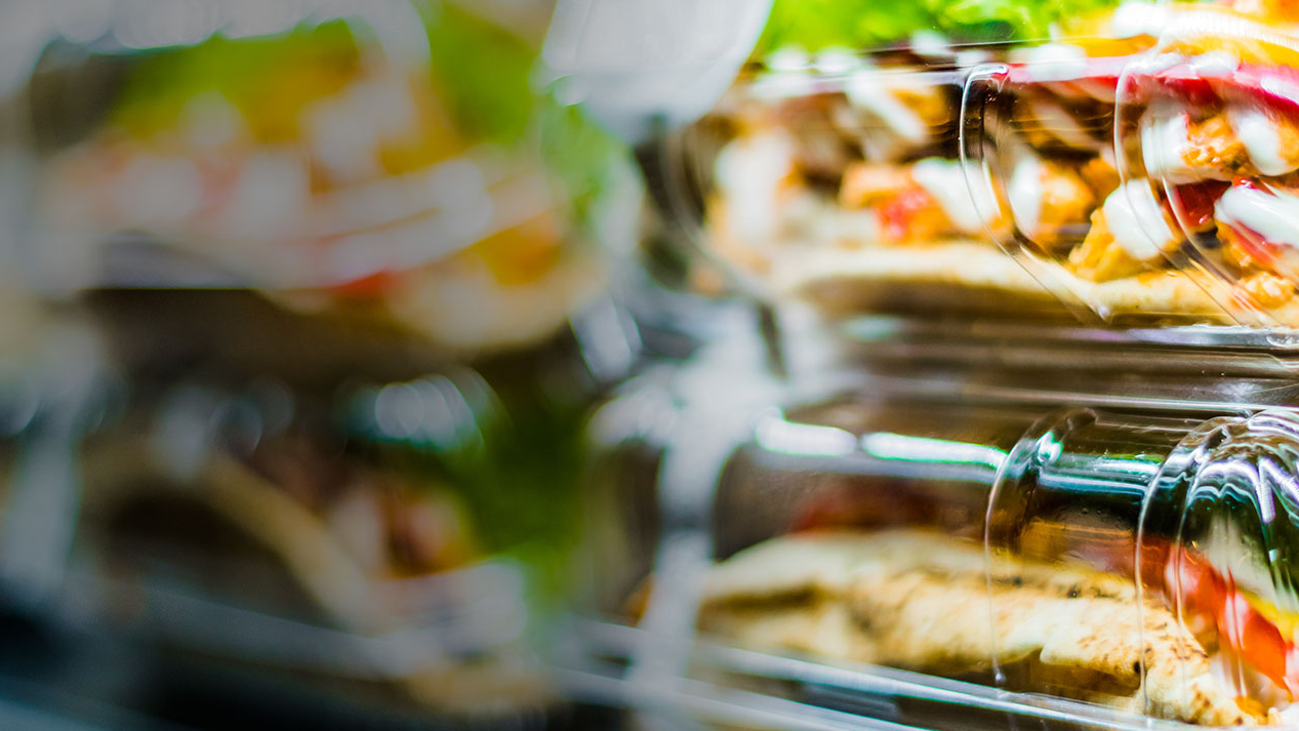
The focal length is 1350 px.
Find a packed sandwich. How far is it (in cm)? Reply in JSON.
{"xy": [347, 176], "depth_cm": 38.8}
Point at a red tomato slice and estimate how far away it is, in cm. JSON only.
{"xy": [1264, 88], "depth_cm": 21.7}
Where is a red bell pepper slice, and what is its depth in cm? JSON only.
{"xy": [1243, 626], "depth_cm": 22.2}
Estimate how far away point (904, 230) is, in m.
0.285
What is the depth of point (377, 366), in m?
0.405
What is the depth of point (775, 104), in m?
0.297
